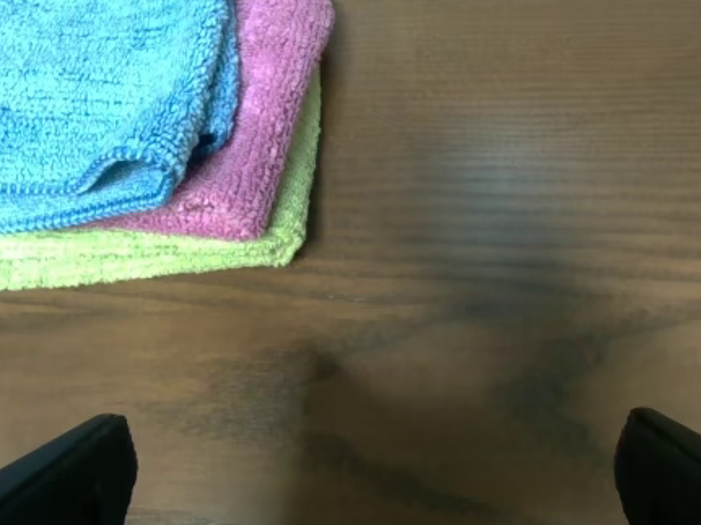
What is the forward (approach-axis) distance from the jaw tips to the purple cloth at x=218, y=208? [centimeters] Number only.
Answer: 8.8
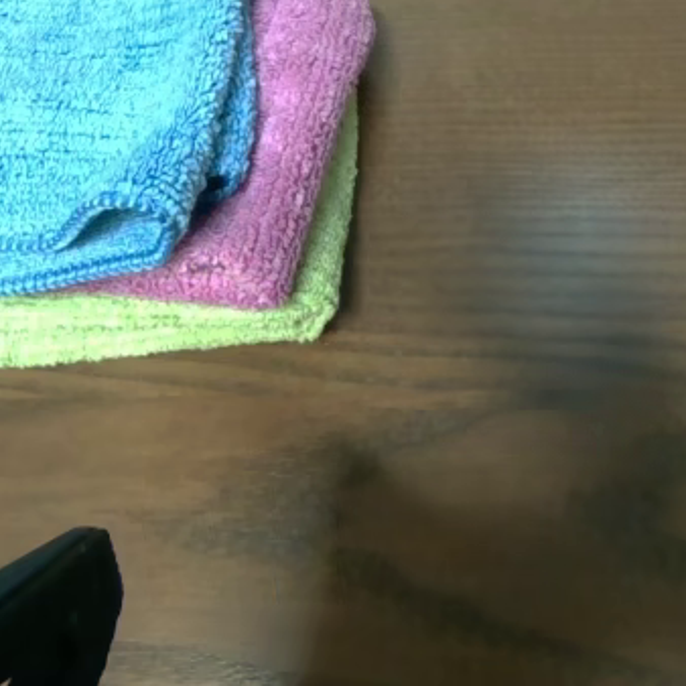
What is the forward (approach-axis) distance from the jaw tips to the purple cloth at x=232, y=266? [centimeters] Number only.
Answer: 8.8
